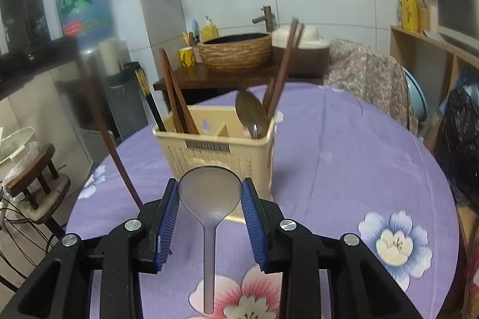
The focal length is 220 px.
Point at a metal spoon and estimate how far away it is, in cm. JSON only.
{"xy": [250, 113], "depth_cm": 23.6}
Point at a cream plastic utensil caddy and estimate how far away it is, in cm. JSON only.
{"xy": [214, 150], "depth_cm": 23.6}
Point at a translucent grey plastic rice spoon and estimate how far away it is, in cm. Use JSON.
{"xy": [210, 212], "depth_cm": 11.4}
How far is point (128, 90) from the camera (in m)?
1.105
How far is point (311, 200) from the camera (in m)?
0.302
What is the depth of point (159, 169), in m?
0.440
